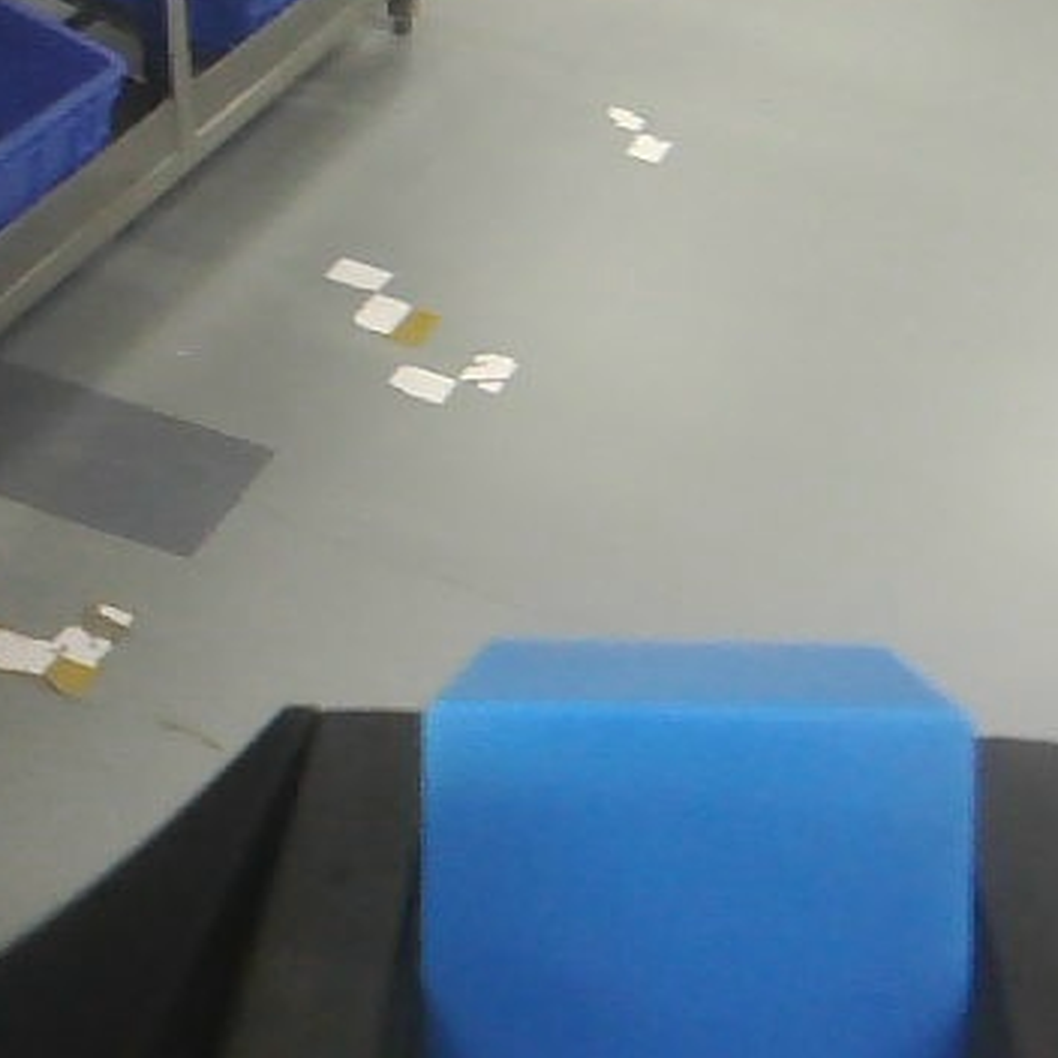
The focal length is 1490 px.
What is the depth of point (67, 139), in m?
1.480
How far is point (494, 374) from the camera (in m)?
1.644
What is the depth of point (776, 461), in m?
1.594
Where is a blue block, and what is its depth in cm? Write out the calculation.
Position in the image: (698, 852)
Edge pixels: (425, 946), (969, 946)
Apparent size = 969 - 425 = 544 px
True size ~ 3.7 cm
Depth = focal length * true size / apparent size = 1490 * 3.7 / 544 = 10.1 cm
